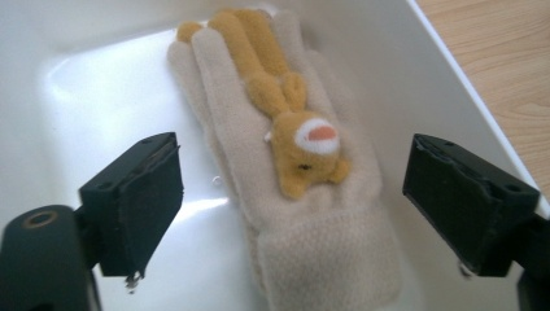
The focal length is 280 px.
### What's the distance from my viewpoint to the white bin at (x=97, y=83)? (Unit: cm) Answer in a sentence.
I'd say 18.7 centimetres.

### Let me know the depth of the spot at pixel (x=283, y=119). (Unit: cm) Tell me briefly.
Around 14.0 centimetres.

### How much depth separates the cream knitted glove at (x=324, y=258) from the spot at pixel (x=196, y=69)? (Unit: cm) Answer in a sentence.
It's 4.4 centimetres farther away.

### Tell me the distance from the camera to the orange plush rabbit at (x=286, y=122). (Unit: cm) Answer in a sentence.
It's 13.9 centimetres away.

### the depth at the spot at pixel (x=524, y=128)? (Unit: cm) Tell me briefly.
21.5 centimetres or so.

### the depth at the spot at pixel (x=47, y=65)? (Unit: cm) Answer in a sentence.
The depth is 18.5 centimetres.

### Compute the depth of the spot at pixel (x=1, y=198) in camera coordinates. (Unit: cm) Tell me briefly.
Around 14.5 centimetres.

